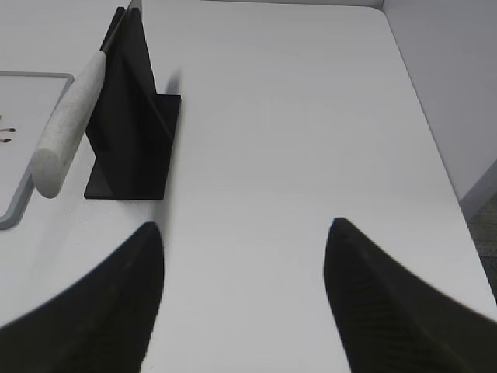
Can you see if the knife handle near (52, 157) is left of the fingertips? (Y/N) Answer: Y.
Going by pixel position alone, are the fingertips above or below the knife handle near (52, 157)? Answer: Below.
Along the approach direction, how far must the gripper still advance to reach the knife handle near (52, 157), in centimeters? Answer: 11.6 cm.
